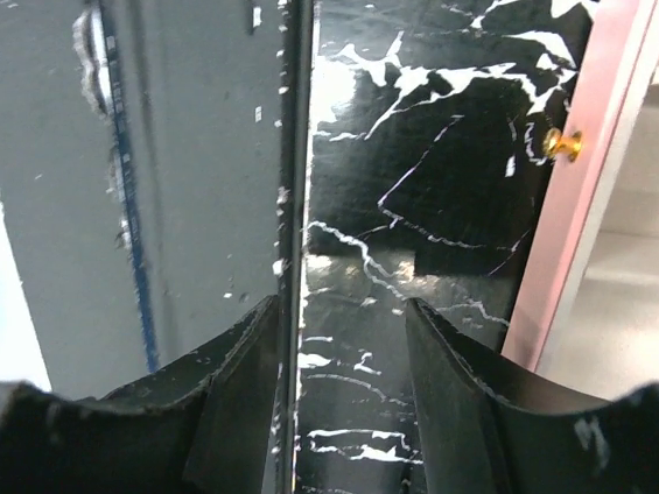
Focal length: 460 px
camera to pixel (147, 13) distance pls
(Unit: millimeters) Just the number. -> 141
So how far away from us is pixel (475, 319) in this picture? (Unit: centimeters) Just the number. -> 16.4
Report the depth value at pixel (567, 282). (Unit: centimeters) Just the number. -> 11.5
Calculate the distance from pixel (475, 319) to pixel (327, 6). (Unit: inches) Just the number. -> 4.5
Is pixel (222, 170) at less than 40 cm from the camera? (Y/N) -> Y.
